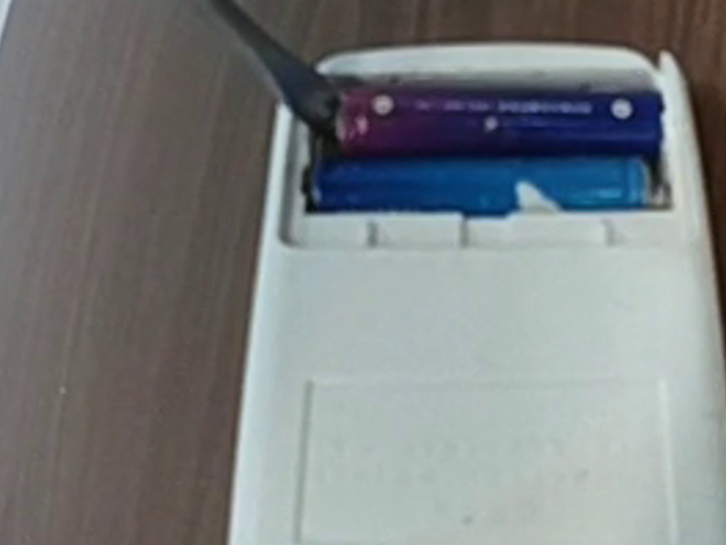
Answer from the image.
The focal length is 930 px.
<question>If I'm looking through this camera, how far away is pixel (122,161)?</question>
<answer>0.303 meters</answer>
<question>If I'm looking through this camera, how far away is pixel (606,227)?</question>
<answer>0.103 meters</answer>
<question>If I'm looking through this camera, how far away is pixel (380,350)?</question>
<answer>0.100 meters</answer>
